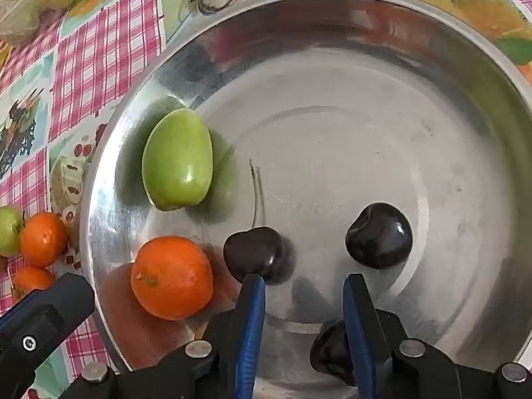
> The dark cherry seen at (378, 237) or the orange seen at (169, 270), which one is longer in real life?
the orange
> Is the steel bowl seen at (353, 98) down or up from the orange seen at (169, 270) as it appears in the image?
up
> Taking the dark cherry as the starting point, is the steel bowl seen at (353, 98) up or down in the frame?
up
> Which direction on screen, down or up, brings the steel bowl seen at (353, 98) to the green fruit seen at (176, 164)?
down
